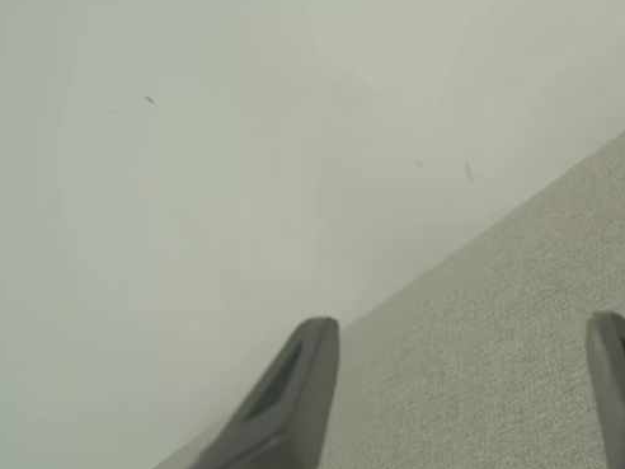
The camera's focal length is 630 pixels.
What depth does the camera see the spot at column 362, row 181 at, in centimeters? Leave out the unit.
64.6
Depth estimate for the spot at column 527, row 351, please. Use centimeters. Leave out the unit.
28.8
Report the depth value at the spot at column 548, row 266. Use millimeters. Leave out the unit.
333
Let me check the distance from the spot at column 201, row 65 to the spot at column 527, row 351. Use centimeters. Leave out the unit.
45.5
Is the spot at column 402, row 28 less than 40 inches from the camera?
Yes.
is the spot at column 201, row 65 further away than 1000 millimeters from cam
No.
